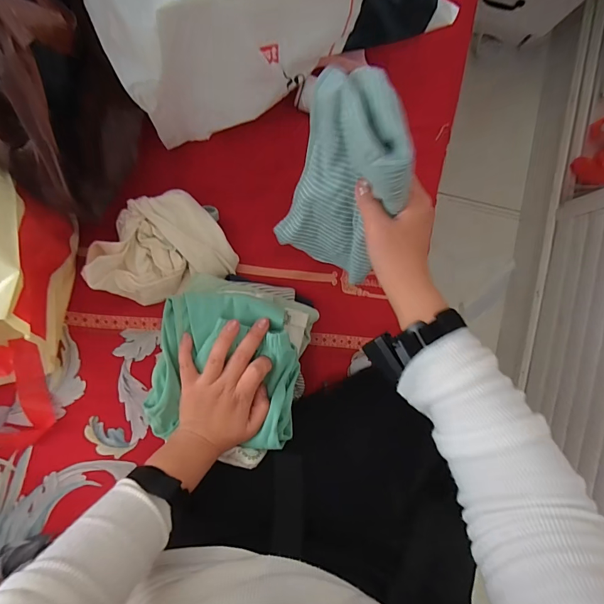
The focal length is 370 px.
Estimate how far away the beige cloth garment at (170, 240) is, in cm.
46.2
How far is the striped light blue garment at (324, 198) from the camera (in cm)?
36.7
